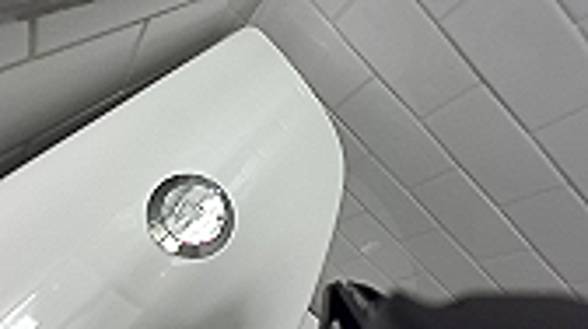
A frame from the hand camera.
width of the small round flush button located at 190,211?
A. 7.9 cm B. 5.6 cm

B

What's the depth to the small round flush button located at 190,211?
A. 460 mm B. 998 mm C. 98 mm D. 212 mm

D

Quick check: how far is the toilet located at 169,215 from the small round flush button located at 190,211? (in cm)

1.4 cm

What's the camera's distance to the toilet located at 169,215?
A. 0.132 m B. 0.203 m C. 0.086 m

B

